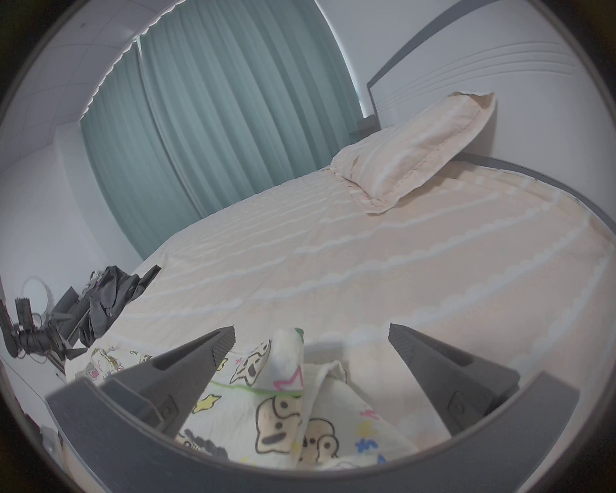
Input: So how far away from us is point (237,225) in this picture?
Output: Approximately 0.574 metres
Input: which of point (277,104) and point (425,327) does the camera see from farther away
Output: Point (277,104)
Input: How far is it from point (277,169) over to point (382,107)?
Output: Approximately 0.936 metres
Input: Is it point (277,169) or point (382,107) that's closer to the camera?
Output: Point (382,107)
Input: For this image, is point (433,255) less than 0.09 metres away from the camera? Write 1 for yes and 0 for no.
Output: 0
